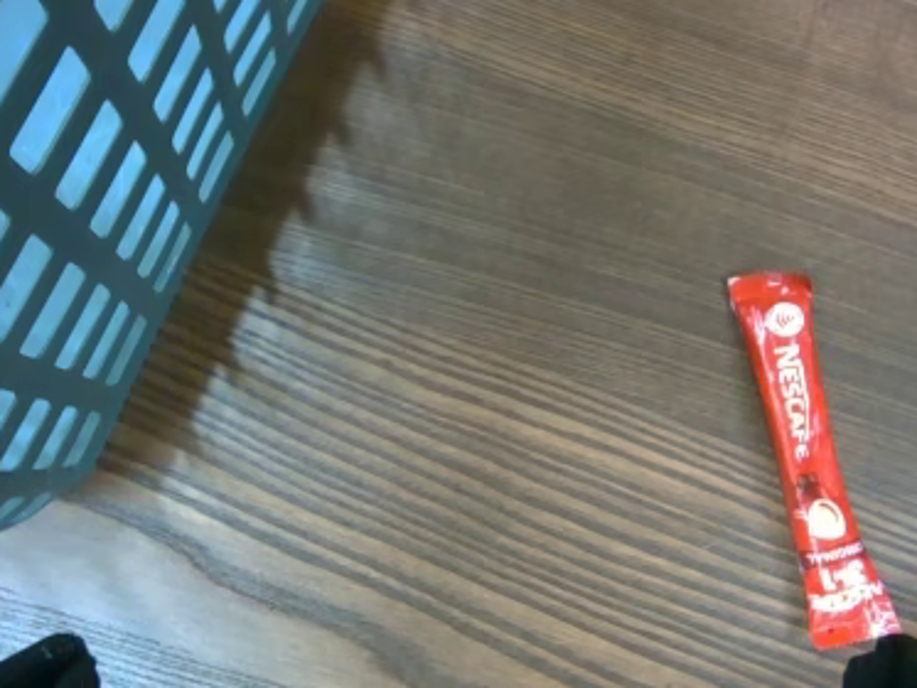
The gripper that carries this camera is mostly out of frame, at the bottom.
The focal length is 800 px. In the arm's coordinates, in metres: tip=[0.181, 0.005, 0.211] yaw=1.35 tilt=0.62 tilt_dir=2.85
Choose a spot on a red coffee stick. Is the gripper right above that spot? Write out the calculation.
Red coffee stick: at (854, 615)
Where the gripper would land: (455, 569)
Gap right in the image: about 0.158 m
Gap up in the image: about -0.017 m
Image right, in the arm's axes = (cos(yaw), sin(yaw)) = (cos(1.35), sin(1.35)) = (0.219, 0.976)
Image up, in the arm's axes = (-sin(yaw), cos(yaw)) = (-0.976, 0.219)
Move = gap right * image right + gap up * image up = 0.158 * (0.219, 0.976) + (-0.017) * (-0.976, 0.219) = (0.051, 0.150) m
Goal = tip + move = (0.181, 0.005) + (0.051, 0.150) = (0.232, 0.155) m
Length of the move = sqrt(0.051^2 + 0.150^2) = 0.158 m
Lined up (within 0.02 m)? 0.158 >= 0.02, so no
